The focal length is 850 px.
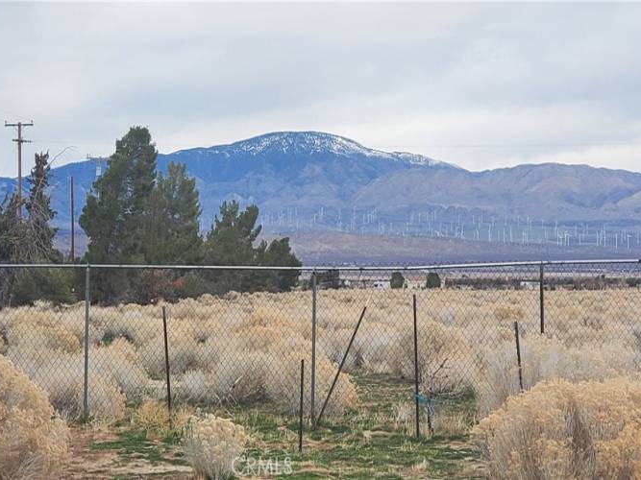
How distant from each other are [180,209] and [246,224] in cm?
395

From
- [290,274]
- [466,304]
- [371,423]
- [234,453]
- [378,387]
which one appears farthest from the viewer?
[290,274]

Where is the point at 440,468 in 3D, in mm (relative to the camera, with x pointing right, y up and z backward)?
(1366, -2596, -9585)

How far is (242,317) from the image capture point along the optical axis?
2327 cm

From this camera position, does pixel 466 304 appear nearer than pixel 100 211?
Yes

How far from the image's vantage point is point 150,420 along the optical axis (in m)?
11.9

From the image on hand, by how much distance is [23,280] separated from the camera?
32.2m

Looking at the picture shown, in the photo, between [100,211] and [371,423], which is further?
[100,211]

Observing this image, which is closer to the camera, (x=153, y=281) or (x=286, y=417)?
(x=286, y=417)

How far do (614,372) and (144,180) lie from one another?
30.7m

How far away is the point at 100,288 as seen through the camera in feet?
109

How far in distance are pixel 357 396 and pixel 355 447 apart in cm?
272

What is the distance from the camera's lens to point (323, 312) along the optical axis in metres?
25.8

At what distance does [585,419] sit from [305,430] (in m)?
5.05

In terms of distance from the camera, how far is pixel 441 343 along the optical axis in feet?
53.0

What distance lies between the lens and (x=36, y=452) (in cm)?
810

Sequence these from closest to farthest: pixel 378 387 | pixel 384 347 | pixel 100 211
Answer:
pixel 378 387
pixel 384 347
pixel 100 211

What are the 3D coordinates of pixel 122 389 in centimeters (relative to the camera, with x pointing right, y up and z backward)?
(-336, -254, -1445)

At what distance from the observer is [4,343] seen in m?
20.6

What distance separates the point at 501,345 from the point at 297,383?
4061 mm

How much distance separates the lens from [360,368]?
17.7 m

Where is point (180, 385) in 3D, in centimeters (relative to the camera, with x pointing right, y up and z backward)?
(-242, -251, -1465)

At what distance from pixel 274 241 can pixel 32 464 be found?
125ft
